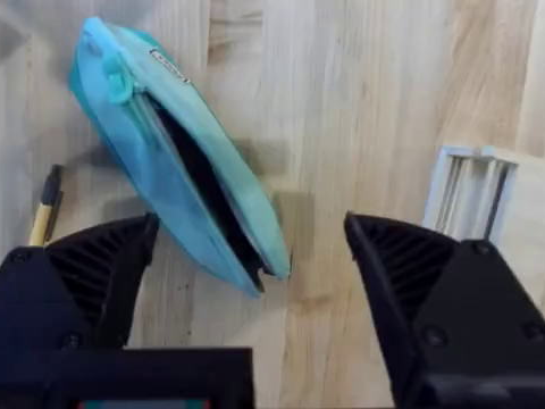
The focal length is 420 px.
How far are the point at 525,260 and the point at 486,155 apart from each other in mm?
116

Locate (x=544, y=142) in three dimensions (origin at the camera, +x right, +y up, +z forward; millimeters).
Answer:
(291, 67, 463)

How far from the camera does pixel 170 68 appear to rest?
0.29m

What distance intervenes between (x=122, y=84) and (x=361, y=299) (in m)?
0.31

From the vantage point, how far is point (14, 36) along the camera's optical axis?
312mm

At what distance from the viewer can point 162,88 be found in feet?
0.85

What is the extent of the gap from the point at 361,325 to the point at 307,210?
0.14 meters

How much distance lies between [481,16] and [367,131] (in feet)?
0.54

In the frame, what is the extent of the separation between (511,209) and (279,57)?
251mm

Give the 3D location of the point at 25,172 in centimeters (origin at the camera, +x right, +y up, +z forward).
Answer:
(-20.3, 2.7, 33.0)

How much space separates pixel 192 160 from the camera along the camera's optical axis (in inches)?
11.03

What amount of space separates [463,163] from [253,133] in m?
0.21

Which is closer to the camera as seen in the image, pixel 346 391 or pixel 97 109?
pixel 97 109

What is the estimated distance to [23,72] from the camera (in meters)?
0.32

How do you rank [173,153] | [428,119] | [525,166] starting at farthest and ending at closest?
1. [428,119]
2. [525,166]
3. [173,153]

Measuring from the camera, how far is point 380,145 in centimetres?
40.9

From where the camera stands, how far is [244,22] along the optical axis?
35.6 centimetres

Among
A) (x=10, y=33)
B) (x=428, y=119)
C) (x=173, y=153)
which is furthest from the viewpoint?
(x=428, y=119)

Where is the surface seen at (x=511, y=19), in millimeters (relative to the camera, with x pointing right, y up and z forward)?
(238, 185, 427)

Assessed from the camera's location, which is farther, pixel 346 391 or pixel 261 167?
pixel 346 391

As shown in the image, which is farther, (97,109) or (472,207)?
(472,207)

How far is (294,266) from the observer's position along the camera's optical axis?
0.41m

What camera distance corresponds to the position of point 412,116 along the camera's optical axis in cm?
41.4
